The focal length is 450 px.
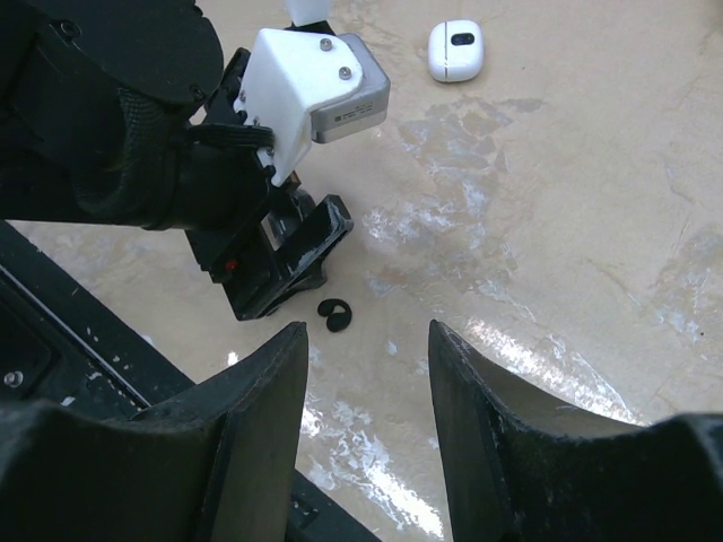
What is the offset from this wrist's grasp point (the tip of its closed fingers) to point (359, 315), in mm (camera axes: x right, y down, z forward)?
(-7, 10, 183)

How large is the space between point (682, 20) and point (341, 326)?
36.0 centimetres

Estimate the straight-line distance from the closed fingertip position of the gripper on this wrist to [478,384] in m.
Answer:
0.064

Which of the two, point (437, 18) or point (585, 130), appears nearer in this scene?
point (585, 130)

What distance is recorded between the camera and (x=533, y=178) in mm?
336

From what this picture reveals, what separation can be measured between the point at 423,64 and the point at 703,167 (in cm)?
23.1

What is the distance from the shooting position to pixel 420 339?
1.047ft

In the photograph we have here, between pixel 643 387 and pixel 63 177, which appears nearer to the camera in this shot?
pixel 63 177

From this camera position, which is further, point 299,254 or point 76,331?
point 76,331

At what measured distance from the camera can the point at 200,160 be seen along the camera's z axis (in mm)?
220

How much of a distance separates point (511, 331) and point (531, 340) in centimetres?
1.5

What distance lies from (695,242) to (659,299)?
0.049 meters

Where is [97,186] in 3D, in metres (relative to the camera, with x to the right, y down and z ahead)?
(-0.111, -0.037, 0.179)

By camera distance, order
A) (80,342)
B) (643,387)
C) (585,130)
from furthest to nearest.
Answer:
(80,342) → (585,130) → (643,387)

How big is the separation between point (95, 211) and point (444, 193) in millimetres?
239

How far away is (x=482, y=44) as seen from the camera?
1.172 ft

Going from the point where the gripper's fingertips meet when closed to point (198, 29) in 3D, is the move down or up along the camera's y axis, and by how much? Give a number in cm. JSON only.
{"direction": "up", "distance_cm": 10.3}

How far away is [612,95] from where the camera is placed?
34.2 cm

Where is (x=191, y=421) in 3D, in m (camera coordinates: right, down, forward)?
(-0.027, 0.022, 0.066)

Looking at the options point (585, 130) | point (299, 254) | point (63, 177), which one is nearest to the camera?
point (63, 177)

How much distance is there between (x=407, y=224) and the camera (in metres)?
0.346

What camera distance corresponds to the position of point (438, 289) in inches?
12.86

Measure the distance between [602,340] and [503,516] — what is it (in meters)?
0.263

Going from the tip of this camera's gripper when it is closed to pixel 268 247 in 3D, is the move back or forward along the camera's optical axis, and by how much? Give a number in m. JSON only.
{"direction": "forward", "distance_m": 0.108}

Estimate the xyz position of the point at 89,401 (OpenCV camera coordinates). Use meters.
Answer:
(-0.226, 0.099, 0.354)

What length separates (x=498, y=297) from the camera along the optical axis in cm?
31.6

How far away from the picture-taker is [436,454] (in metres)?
0.295
